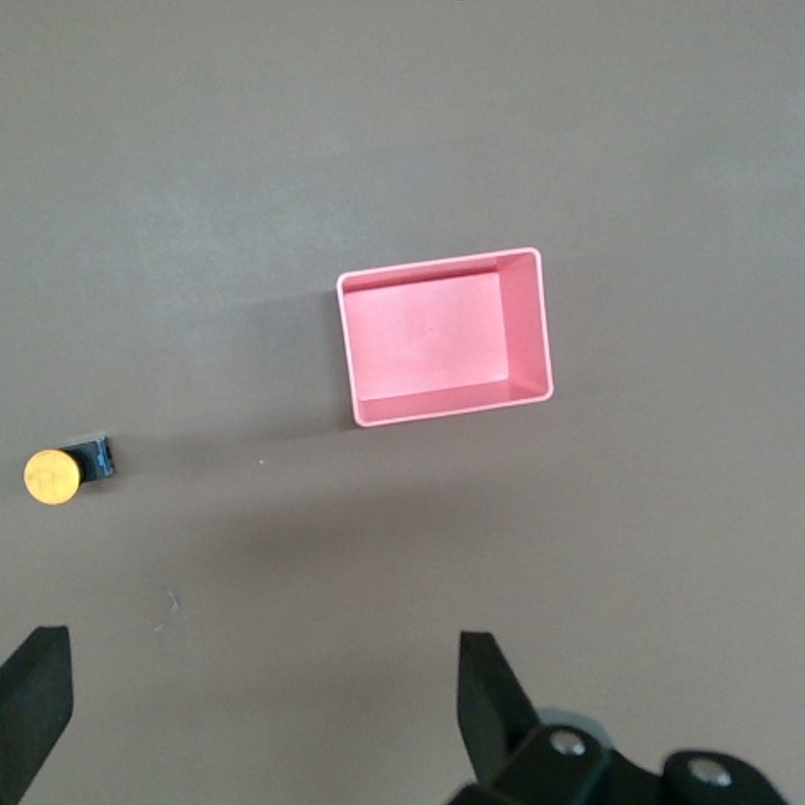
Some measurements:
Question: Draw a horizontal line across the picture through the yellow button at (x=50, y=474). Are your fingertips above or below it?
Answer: below

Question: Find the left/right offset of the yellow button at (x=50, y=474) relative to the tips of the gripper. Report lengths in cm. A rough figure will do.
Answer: 17cm left

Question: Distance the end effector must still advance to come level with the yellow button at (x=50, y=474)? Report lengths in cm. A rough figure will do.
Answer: around 29cm

